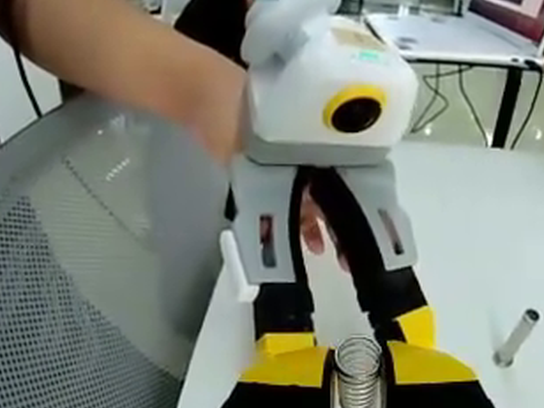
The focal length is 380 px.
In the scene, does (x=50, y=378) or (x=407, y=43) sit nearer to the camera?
(x=50, y=378)

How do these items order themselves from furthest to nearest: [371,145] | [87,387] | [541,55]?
[541,55], [87,387], [371,145]

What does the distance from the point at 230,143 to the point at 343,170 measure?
69 millimetres

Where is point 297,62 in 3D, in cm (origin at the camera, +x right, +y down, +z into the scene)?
(0.9, -5.7, 14.4)

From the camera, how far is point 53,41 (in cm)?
21.9

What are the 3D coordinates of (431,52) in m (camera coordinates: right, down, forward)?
(0.219, -0.216, 0.464)

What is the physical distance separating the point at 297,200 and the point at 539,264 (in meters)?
0.287

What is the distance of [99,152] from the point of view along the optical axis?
0.290 metres

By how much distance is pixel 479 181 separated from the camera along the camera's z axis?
0.436 metres

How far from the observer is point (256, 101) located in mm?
161

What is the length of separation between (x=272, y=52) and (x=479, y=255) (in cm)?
28.9

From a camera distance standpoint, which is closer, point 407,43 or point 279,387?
point 279,387

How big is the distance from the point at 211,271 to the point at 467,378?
0.295 m

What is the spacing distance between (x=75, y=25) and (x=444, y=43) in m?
0.517

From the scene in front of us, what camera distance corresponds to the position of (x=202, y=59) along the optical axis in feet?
0.740

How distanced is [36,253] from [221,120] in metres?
0.153

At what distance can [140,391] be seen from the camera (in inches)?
9.41

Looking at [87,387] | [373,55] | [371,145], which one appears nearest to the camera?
[373,55]

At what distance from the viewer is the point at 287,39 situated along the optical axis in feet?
0.497

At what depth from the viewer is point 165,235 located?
32.9 cm

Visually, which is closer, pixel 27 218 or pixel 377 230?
pixel 377 230

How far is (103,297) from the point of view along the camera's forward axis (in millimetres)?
255

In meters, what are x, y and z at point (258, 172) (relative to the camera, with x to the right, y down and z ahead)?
(-0.006, -0.015, 0.180)
